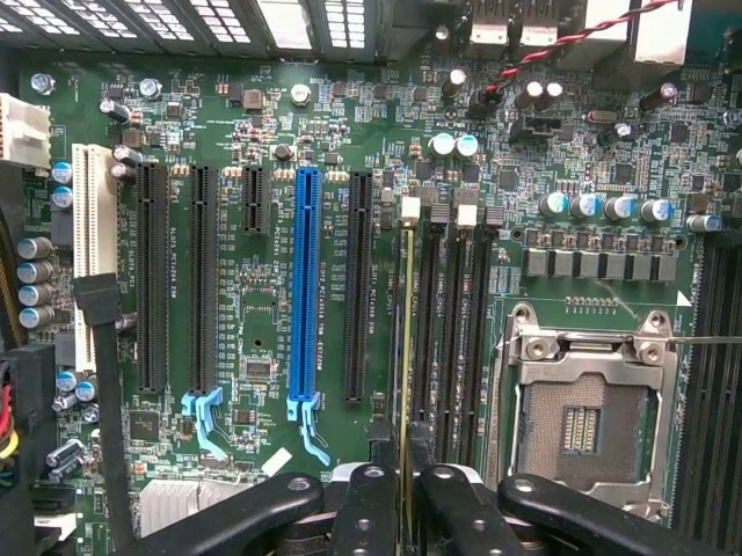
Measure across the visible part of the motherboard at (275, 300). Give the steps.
Physical size ≈ 26.9 cm
Edge pixels: (30, 305), (696, 293)
Size in pixels = sqrt((696 - 30)^2 + (305 - 293)^2) = 666 px
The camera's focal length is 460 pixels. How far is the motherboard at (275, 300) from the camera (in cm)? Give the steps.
Distance from the camera = focal length * physical size / size in pixels = 460 * 26.9 / 666 = 18.6 cm
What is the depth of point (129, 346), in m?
0.19
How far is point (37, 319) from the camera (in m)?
0.18
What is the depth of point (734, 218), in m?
0.18
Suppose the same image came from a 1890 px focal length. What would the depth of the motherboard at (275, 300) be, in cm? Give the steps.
Distance from the camera = focal length * physical size / size in pixels = 1890 * 26.9 / 666 = 76.3 cm
